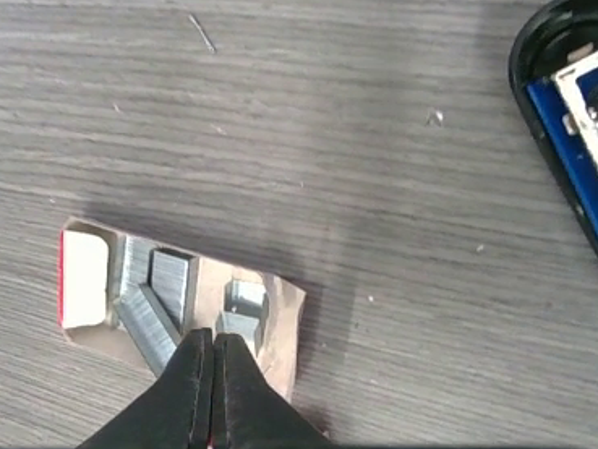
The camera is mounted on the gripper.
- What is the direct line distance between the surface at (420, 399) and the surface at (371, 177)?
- roughly 6.6 cm
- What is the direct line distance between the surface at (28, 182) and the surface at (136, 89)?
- roughly 5.6 cm
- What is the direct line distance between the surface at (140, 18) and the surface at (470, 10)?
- roughly 9.1 cm
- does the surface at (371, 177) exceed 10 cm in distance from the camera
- yes
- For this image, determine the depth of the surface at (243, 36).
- roughly 17.8 cm
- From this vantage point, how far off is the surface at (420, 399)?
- roughly 18.5 cm
